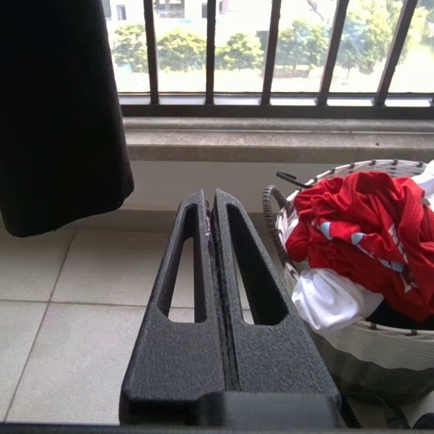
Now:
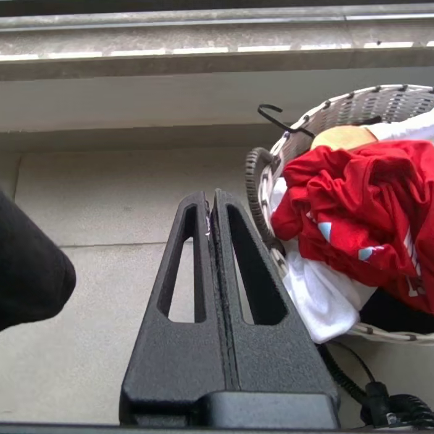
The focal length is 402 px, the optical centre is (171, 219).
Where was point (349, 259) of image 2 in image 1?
[347, 252]
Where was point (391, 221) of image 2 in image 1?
[377, 219]
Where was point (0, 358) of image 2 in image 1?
[27, 396]
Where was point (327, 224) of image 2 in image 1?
[327, 223]
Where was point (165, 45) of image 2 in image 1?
[205, 139]
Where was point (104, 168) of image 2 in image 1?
[145, 244]
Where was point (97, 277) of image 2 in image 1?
[128, 332]
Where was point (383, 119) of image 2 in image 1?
hidden
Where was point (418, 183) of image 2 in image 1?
[396, 190]
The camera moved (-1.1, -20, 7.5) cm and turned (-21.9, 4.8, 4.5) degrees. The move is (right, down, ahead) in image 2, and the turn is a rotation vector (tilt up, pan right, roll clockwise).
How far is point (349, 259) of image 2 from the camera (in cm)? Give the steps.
In image 1: (347, 252)
Lens distortion: small
Without the rotation = (347, 252) rotated by (21.9, -4.8, -4.5) degrees = (311, 83)
Shift in y = 83 − 259 = -176 px
Pixels from centre = 83 − 219 = -136 px
Depth = (focal length × move down − pixels from centre × move ahead) ÷ shift = (402 × (-20) − (-136) × 7.5) ÷ (-176) = (-8040 − (-1020)) ÷ (-176) = -7020 ÷ (-176) = 39.9 cm
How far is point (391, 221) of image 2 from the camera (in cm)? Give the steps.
In image 1: (377, 219)
Lens distortion: small
Without the rotation = (377, 219) rotated by (21.9, -4.8, -4.5) degrees = (344, 44)
Shift in y = 44 − 221 = -177 px
Pixels from centre = 44 − 219 = -175 px
Depth = (focal length × move down − pixels from centre × move ahead) ÷ shift = (402 × (-20) − (-175) × 7.5) ÷ (-177) = (-8040 − (-1312.5)) ÷ (-177) = -6727.5 ÷ (-177) = 38.0 cm
